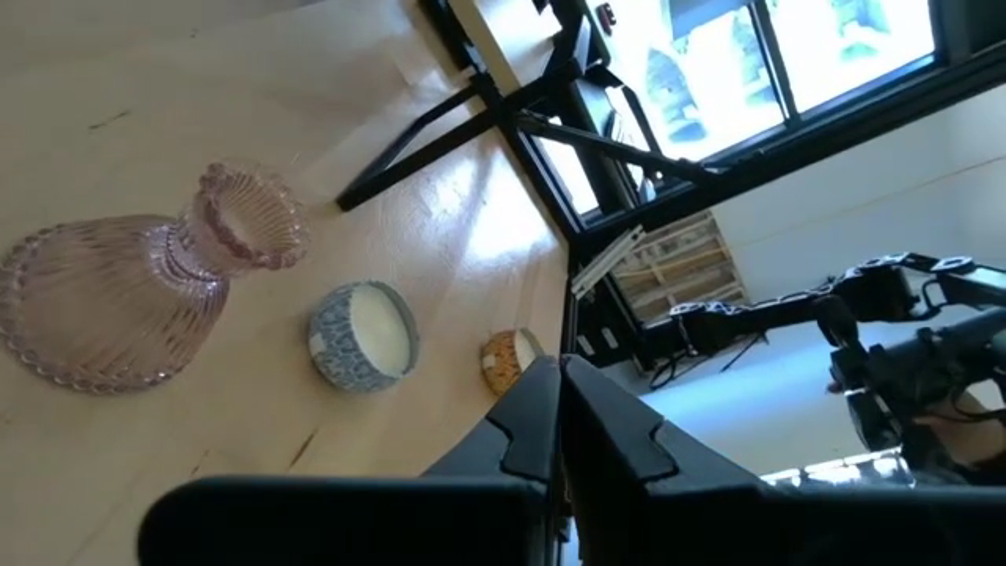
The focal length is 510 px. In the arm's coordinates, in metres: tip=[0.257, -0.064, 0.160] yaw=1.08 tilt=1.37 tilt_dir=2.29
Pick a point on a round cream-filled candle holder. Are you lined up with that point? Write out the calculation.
Round cream-filled candle holder: at (362, 332)
Going straight down, the gripper lands at: (99, 530)
Offset right in the image ≈ 0.053 m
Offset up in the image ≈ 0.111 m
Image right, in the arm's axes = (cos(yaw), sin(yaw)) = (cos(1.08), sin(1.08)) = (0.471, 0.882)
Image up, in the arm's axes = (-sin(yaw), cos(yaw)) = (-0.882, 0.471)
Move = offset right × image right + offset up × image up = 0.053 × (0.471, 0.882) + 0.111 × (-0.882, 0.471) = (-0.073, 0.099) m
Target = tip + move = (0.257, -0.064) + (-0.073, 0.099) = (0.184, 0.035) m
Distance to move = √((-0.073)² + 0.099²) = 0.123 m
Lined up (within 0.02 m)? 0.123 ≥ 0.02, so no
